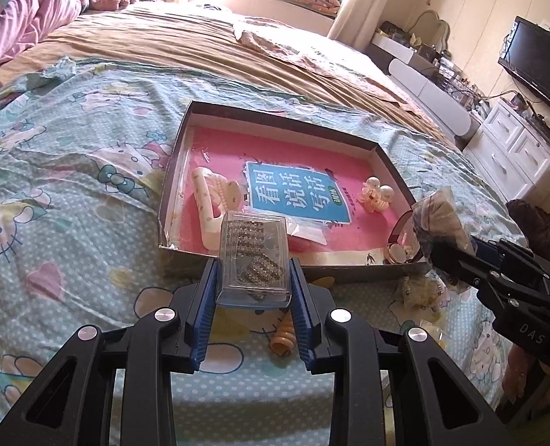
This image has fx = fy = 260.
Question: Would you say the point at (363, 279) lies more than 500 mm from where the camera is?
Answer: no

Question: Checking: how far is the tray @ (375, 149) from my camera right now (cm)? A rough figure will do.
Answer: around 40 cm

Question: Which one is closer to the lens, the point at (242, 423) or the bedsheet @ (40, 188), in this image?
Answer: the point at (242, 423)

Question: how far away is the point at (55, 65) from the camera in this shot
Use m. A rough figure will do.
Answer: around 0.30 m

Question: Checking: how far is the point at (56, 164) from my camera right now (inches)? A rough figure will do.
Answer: around 8 in

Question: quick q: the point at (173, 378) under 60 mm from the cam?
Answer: no

